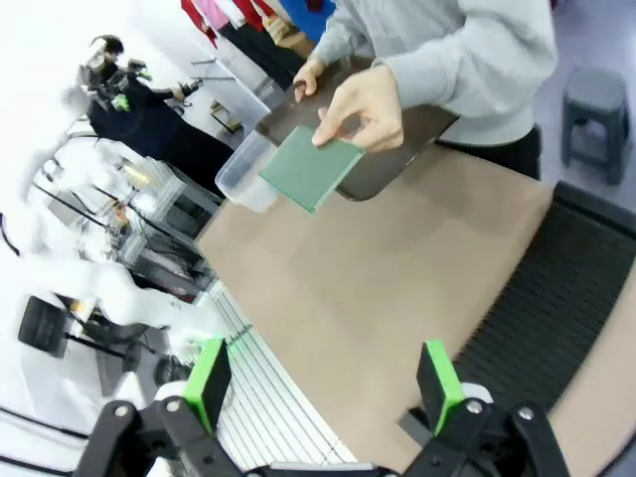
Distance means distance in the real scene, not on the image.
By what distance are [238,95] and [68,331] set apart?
2.108 meters

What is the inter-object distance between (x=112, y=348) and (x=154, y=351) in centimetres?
67.0

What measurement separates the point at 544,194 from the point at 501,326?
0.258 m

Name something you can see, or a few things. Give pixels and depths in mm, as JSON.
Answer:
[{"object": "black rack", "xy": [556, 297], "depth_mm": 451}]

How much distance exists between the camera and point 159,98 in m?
1.686

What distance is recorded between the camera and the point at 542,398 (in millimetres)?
401

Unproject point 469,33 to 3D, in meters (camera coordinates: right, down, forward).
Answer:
(0.209, -0.294, 0.400)

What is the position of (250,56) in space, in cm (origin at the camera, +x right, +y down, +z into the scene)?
(-49.6, -140.7, 236.0)

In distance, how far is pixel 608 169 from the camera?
113.9 centimetres

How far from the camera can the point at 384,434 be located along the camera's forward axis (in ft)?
1.765

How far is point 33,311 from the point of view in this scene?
200.7cm

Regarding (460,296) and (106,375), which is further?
(106,375)

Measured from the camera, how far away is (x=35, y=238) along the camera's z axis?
69.1 cm

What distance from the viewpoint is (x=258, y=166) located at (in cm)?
109.2

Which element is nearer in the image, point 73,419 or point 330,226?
point 330,226

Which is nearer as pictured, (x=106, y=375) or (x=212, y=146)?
(x=212, y=146)

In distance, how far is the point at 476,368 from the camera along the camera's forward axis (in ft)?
1.588

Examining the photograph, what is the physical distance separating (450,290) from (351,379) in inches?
9.46
